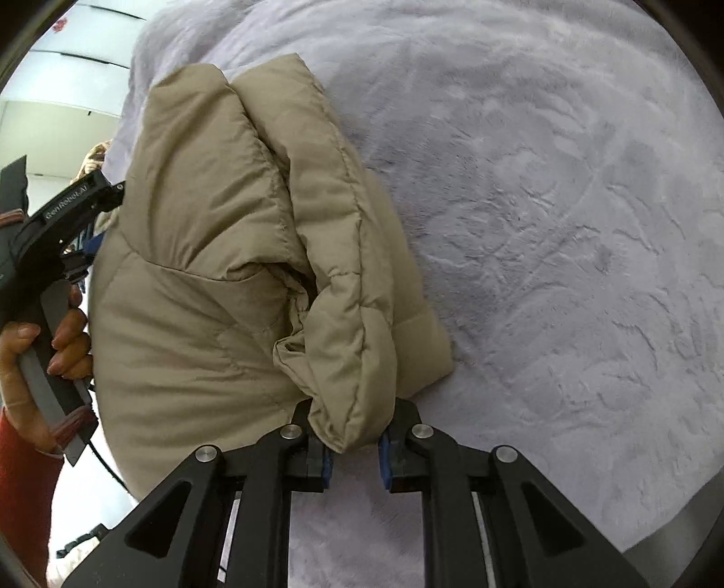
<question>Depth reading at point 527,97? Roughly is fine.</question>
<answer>4 in</answer>
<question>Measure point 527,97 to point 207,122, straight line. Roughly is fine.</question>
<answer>7 in</answer>
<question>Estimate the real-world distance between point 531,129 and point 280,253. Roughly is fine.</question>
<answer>5 in</answer>
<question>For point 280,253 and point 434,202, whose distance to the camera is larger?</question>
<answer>Point 434,202</answer>
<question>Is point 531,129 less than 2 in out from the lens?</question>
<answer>No</answer>
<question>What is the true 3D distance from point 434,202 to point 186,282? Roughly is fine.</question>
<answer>5 in</answer>
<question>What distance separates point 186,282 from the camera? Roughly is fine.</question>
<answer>4 in</answer>
